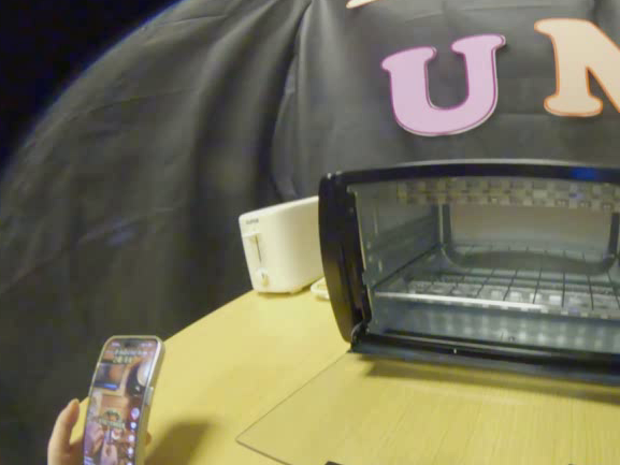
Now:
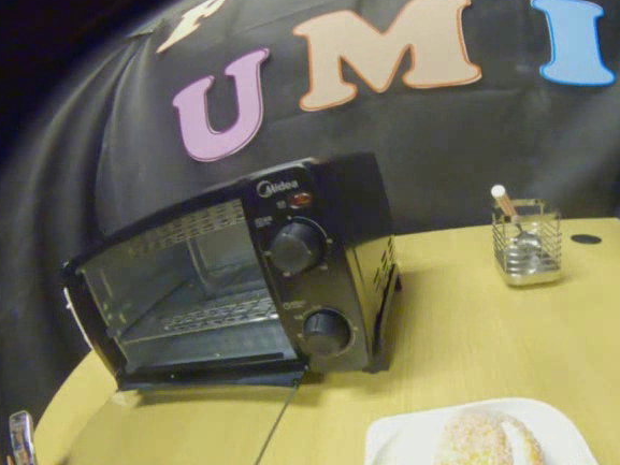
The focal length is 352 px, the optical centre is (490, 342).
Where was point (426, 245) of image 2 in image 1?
out of view
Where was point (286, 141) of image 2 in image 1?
[519, 136]
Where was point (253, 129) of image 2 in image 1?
[482, 115]
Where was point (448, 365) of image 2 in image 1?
out of view
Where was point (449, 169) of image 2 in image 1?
out of view
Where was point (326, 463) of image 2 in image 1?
out of view
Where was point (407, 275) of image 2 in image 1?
out of view
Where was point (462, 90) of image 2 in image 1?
out of view
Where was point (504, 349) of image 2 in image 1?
out of view
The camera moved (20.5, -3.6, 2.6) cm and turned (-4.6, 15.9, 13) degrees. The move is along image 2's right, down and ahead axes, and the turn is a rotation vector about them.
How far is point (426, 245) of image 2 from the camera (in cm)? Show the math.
In image 1: out of view, so can't triangulate
Depth: about 58.5 cm
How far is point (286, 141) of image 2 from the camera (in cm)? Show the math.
In image 1: (519, 136)
Lens distortion: too large to triangulate
Depth: about 49.2 cm
